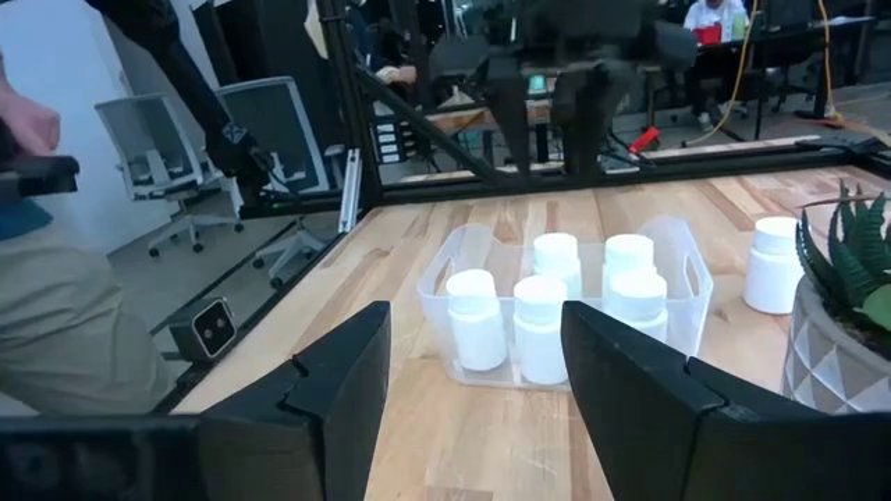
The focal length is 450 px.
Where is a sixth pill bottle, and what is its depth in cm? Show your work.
Location: (776, 262)
Opposite edges: (769, 314), (781, 217)
Span in pixels = √((781 - 769)² + (314 - 217)²) = 98 px
True span ≈ 7.9 cm
Distance from the camera = focal length × true span / span in pixels = 450 × 7.9 / 98 = 36.3 cm
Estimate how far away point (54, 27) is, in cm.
294.5
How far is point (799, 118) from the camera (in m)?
3.522
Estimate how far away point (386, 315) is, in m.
0.099
